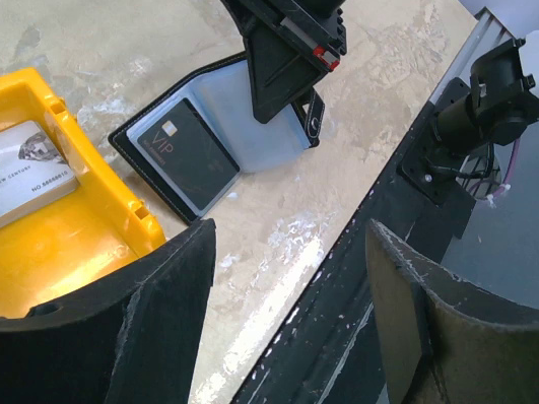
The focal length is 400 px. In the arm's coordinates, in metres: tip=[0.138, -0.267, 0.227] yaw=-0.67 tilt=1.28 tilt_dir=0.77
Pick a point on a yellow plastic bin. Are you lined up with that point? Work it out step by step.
Yellow plastic bin: at (97, 228)
Going straight down, the gripper lands at: (194, 287)
Offset right in the picture ≈ -0.079 m
Offset up in the picture ≈ 0.041 m
Picture right, in the arm's axes = (cos(yaw), sin(yaw)) = (cos(-0.67), sin(-0.67)) = (0.784, -0.621)
Picture up, in the arm's axes = (-sin(yaw), cos(yaw)) = (0.621, 0.784)
Move = offset right · picture right + offset up · picture up = -0.079 · (0.784, -0.621) + 0.041 · (0.621, 0.784) = (-0.036, 0.081) m
Target = tip + move = (0.138, -0.267) + (-0.036, 0.081) = (0.102, -0.186) m
Length of the move = √((-0.036)² + 0.081²) = 0.089 m
Lined up (within 0.02 m)? 0.089 ≥ 0.02, so no
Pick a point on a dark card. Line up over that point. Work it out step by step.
Dark card: at (181, 142)
Going straight down, the gripper lands at: (194, 287)
Offset right in the picture ≈ -0.029 m
Offset up in the picture ≈ 0.108 m
Picture right, in the arm's axes = (cos(yaw), sin(yaw)) = (cos(-0.67), sin(-0.67)) = (0.784, -0.621)
Picture up, in the arm's axes = (-sin(yaw), cos(yaw)) = (0.621, 0.784)
Move = offset right · picture right + offset up · picture up = -0.029 · (0.784, -0.621) + 0.108 · (0.621, 0.784) = (0.044, 0.103) m
Target = tip + move = (0.138, -0.267) + (0.044, 0.103) = (0.182, -0.164) m
Length of the move = √(0.044² + 0.103²) = 0.112 m
Lined up before moving (within 0.02 m)? 0.112 ≥ 0.02, so no
